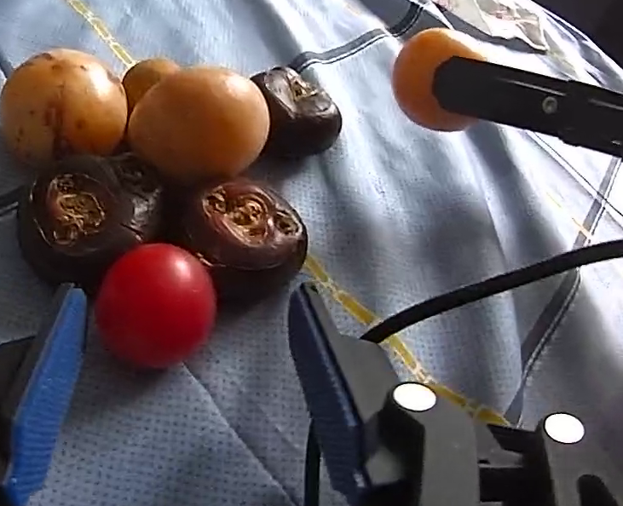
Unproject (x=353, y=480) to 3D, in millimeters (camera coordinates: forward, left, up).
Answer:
(72, -8, -33)

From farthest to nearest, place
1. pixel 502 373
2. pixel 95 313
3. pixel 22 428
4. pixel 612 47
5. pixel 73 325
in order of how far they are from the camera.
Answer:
pixel 612 47 > pixel 502 373 > pixel 95 313 > pixel 73 325 > pixel 22 428

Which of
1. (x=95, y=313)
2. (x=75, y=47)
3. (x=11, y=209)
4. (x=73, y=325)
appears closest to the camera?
(x=73, y=325)

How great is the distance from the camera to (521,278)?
19.1 cm

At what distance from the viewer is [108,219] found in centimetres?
13.7

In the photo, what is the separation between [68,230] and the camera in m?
0.132

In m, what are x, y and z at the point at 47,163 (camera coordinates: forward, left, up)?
(0.149, 0.083, 0.027)

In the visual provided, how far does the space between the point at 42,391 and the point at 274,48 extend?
0.686 ft

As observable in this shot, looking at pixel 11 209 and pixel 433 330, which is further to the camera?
pixel 433 330

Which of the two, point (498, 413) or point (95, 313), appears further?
point (498, 413)

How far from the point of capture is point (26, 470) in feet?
0.216

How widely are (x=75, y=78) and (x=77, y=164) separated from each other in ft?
0.093

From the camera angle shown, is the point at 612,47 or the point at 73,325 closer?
the point at 73,325

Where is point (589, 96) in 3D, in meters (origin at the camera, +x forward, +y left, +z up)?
(0.138, -0.087, 0.042)

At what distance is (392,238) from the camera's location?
19.6 centimetres

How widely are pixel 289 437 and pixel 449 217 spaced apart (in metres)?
0.117

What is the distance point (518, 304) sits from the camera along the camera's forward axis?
0.637ft

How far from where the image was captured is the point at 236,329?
0.499ft

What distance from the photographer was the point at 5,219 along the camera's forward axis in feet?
0.474

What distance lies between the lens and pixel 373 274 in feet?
0.599

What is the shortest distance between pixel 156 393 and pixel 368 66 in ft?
0.662

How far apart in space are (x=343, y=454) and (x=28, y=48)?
19.9 centimetres

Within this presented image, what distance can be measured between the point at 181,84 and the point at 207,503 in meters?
0.120
